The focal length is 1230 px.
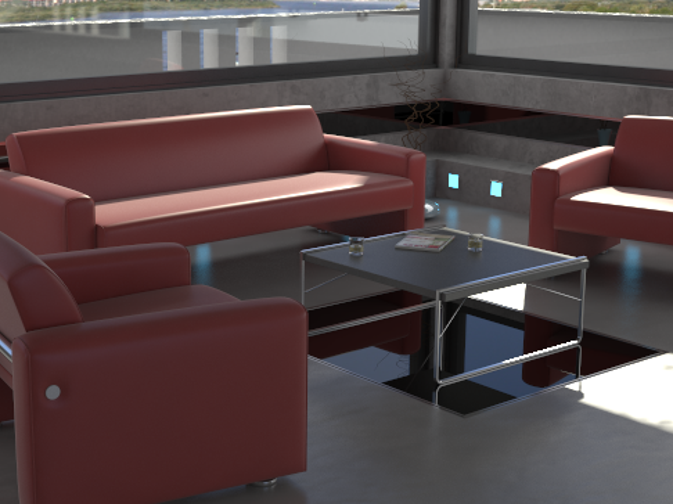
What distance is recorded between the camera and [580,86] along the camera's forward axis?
9.12 m

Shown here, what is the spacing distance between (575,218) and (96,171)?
9.03ft

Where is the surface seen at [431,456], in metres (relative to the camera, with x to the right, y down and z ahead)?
(0.36, 0.77, 4.73)

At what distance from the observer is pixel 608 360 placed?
590 cm

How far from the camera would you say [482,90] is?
982 centimetres

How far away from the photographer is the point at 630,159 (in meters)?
7.69

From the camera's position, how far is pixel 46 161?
271 inches

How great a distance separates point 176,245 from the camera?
5144mm

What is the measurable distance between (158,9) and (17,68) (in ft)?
3.75

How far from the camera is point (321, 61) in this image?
9.33 metres

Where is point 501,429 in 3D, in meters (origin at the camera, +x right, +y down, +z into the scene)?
(0.66, 0.71, 5.01)

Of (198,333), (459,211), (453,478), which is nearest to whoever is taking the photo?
(198,333)

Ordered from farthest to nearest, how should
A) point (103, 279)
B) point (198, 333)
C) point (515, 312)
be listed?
1. point (515, 312)
2. point (103, 279)
3. point (198, 333)

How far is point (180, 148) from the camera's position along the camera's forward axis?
7.46m

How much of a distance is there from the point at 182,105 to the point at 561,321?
3.25m

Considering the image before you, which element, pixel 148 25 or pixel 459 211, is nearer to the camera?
pixel 148 25

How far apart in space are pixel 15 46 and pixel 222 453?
4.31 m

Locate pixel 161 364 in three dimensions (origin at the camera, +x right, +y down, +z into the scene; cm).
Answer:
(-58, 37, 403)

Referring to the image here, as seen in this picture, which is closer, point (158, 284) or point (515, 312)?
point (158, 284)

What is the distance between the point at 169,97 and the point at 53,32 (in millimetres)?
937

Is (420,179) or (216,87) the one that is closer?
(420,179)

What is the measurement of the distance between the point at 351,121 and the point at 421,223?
74.2 inches

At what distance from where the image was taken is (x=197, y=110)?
852 cm
